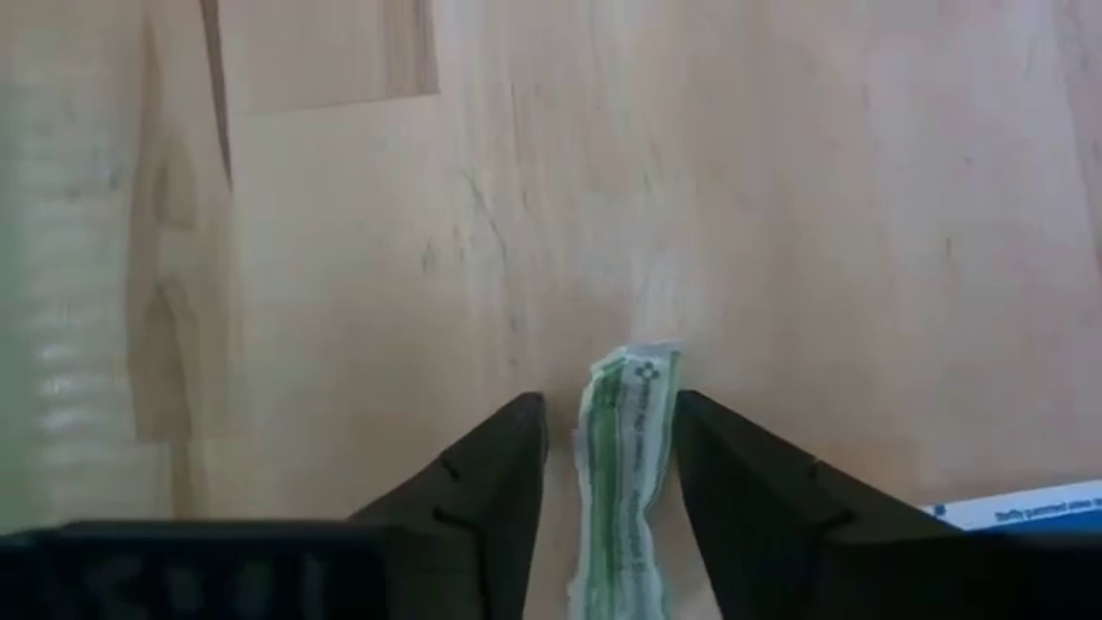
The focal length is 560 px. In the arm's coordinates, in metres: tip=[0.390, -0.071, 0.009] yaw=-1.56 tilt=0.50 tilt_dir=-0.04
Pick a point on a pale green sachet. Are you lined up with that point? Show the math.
Pale green sachet: at (629, 448)
Going straight down, the gripper lands at: (607, 411)
Offset right in the picture ≈ 0.003 m
Offset up in the picture ≈ -0.007 m
Picture right, in the arm's axes = (cos(yaw), sin(yaw)) = (cos(-1.56), sin(-1.56)) = (0.011, -1.000)
Picture up, in the arm's axes = (-sin(yaw), cos(yaw)) = (1.000, 0.011)
Move = offset right × picture right + offset up × picture up = 0.003 × (0.011, -1.000) + (-0.007) × (1.000, 0.011) = (-0.007, -0.003) m
Goal = tip + move = (0.390, -0.071) + (-0.007, -0.003) = (0.383, -0.074) m
Length of the move = √((-0.007)² + (-0.003)²) = 0.008 m
Lined up (within 0.02 m)? 0.008 < 0.02, so yes
